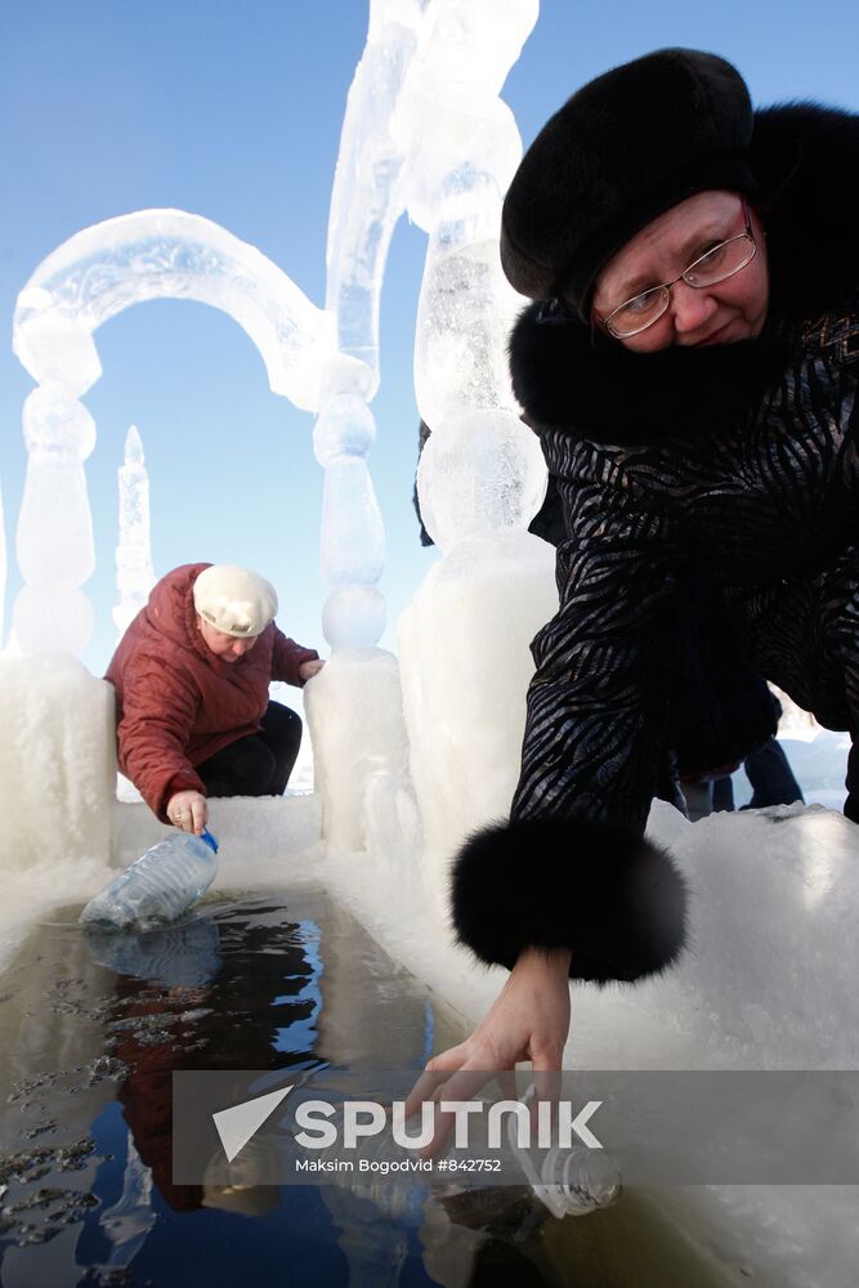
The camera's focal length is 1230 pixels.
[INFO] est. length of the black fur cuff: 19.3 cm.
[INFO] Distance (the dark trousers located at x=256, y=757, the black fur cuff located at x=569, y=898): 192.3 cm.
[INFO] approx. length of the black fur hat located at x=622, y=168: 25.7 cm.
